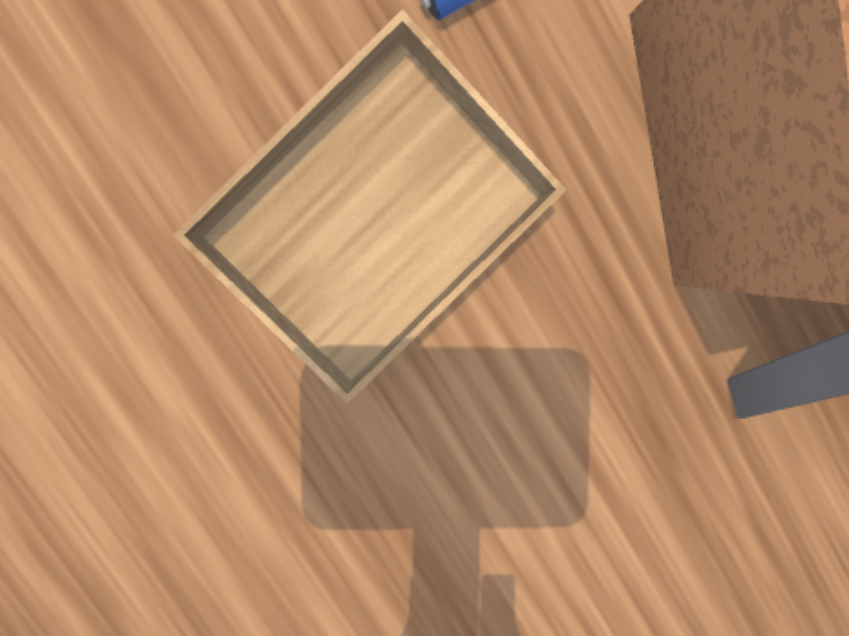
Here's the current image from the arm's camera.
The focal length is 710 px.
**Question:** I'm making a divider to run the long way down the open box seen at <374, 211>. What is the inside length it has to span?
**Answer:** 0.062 m

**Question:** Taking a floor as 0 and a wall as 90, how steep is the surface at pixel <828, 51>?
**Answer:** 90 degrees

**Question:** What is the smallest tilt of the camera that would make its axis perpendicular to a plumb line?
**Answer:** 84 degrees

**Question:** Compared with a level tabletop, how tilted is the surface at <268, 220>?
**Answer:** 0 degrees

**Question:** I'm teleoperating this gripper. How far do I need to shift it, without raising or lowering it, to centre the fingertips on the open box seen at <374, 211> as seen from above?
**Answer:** 0.076 m

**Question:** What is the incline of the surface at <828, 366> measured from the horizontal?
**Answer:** 90 degrees

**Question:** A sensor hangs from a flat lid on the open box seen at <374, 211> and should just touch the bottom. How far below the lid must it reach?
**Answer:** 0.016 m

